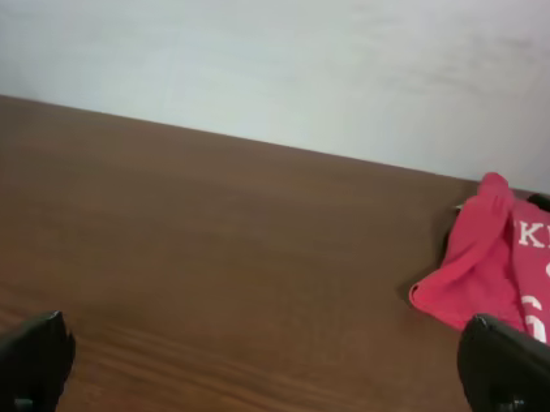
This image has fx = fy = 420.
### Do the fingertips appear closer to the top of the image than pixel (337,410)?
yes

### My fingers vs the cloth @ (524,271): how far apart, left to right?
right: 22.3 centimetres

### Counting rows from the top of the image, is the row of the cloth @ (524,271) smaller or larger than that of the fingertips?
smaller

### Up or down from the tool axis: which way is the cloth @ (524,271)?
down

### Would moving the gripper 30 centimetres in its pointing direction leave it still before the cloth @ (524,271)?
no

